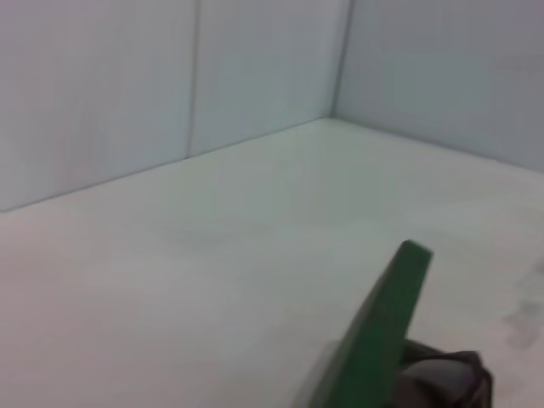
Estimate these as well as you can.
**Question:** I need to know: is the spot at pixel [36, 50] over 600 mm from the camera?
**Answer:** No.

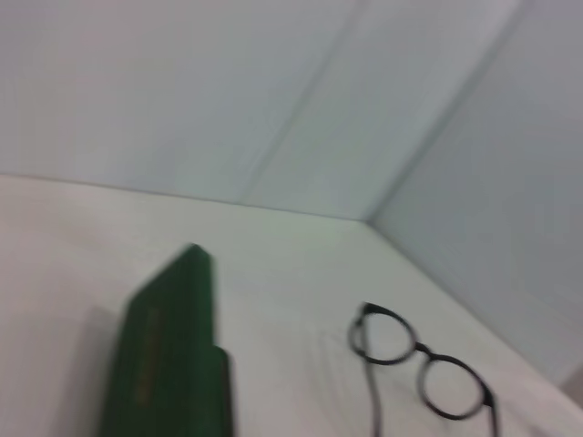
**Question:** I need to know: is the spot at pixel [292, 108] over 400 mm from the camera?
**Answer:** Yes.

